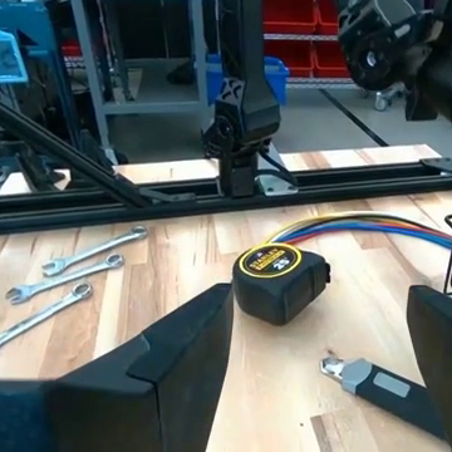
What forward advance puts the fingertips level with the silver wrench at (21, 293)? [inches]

11 in

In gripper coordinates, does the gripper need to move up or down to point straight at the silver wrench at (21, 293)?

down

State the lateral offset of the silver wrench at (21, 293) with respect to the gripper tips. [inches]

left: 12 in

